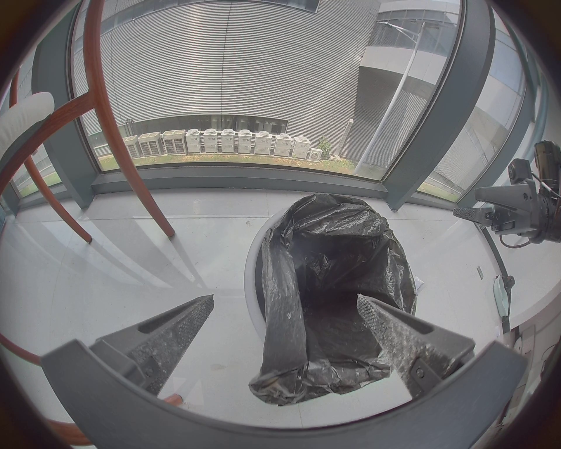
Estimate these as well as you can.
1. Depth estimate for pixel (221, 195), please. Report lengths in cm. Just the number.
51.5
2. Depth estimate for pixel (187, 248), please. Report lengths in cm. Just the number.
37.8
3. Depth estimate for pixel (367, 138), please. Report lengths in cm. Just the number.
52.7
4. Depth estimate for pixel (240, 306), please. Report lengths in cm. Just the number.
32.4
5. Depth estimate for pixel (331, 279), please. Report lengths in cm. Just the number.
26.4
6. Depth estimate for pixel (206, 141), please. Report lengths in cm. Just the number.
45.6
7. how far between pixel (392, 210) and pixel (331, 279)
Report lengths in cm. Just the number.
67.8
